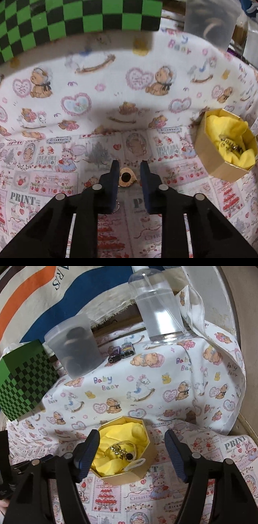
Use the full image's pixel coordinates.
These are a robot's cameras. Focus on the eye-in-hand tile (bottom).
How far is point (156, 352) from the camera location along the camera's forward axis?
168 mm

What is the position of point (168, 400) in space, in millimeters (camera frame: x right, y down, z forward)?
(70, 9, 208)

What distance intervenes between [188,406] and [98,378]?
177 mm

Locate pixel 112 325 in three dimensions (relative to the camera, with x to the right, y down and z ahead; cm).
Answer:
(-4.4, -17.9, 27.7)

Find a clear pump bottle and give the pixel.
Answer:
(157, 309)

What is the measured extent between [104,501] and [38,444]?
1.085 feet

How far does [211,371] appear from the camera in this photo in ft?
0.573

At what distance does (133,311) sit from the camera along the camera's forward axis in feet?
0.949

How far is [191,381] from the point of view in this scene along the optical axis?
18.5cm

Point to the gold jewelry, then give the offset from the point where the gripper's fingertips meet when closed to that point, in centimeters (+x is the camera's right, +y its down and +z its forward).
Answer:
(121,451), offset (-1.8, 5.7, 6.7)

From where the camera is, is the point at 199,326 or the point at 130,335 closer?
the point at 199,326

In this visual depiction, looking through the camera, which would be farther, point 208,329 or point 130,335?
point 130,335

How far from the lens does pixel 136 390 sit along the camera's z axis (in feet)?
0.630

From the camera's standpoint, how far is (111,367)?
18.4 centimetres

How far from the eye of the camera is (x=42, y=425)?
0.250 m

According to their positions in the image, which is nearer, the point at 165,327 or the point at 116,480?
the point at 116,480

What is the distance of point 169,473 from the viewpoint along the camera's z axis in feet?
0.486

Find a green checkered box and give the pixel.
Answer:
(22,385)

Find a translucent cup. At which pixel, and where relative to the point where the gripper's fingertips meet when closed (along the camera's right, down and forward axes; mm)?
(74,345), offset (-97, -125, 51)

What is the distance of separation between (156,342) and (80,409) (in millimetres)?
192

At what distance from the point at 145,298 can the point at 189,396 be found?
197mm
